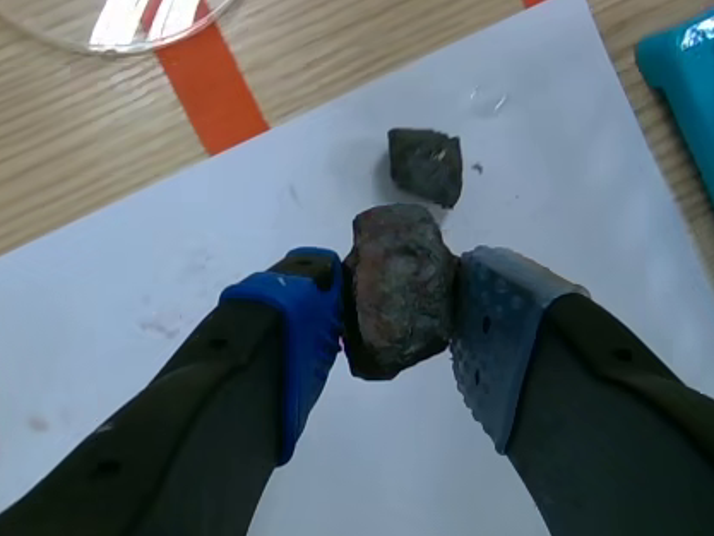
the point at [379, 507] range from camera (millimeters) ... 197
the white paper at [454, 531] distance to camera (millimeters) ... 203
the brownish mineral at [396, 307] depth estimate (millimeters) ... 137
